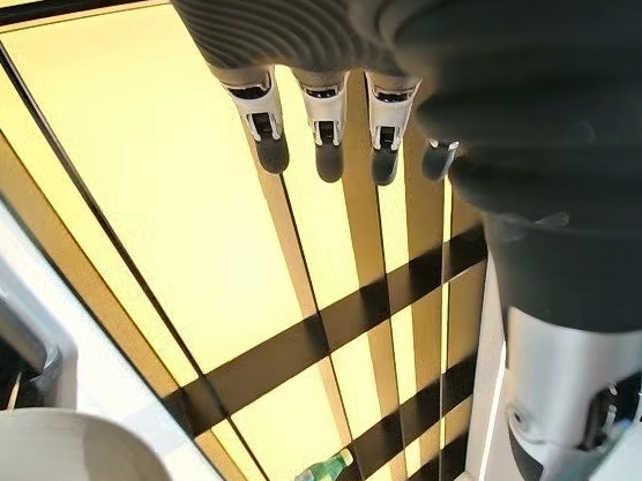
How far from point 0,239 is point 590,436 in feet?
1.737

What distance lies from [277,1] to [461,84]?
4.0cm

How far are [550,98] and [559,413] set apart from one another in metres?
0.082

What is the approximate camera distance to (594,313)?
0.072 meters

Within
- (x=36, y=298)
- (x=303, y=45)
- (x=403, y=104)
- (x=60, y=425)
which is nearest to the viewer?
(x=303, y=45)

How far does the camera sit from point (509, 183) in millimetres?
66

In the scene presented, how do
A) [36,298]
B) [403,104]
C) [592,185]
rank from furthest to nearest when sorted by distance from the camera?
[36,298] → [403,104] → [592,185]

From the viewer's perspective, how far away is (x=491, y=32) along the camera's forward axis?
54mm

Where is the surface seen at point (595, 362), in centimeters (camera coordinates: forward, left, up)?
(7.8, -6.3, -2.8)

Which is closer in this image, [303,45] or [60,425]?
[303,45]

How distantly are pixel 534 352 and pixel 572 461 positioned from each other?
4.3 centimetres

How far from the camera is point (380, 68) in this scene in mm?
89

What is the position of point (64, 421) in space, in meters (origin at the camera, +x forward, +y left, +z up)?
(0.300, 0.204, -0.145)

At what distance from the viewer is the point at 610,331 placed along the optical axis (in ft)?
0.238

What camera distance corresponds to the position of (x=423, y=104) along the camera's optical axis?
0.072 meters

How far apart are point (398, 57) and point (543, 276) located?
0.054 metres

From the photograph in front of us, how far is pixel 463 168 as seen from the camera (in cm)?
7.3

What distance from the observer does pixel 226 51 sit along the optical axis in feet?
0.303

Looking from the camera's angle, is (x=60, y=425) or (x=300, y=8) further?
(x=60, y=425)

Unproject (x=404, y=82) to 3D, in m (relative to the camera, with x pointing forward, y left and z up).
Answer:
(0.131, -0.031, 0.057)

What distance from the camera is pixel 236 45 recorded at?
0.293 ft

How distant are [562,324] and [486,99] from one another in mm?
53

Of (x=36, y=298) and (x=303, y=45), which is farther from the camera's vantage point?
(x=36, y=298)
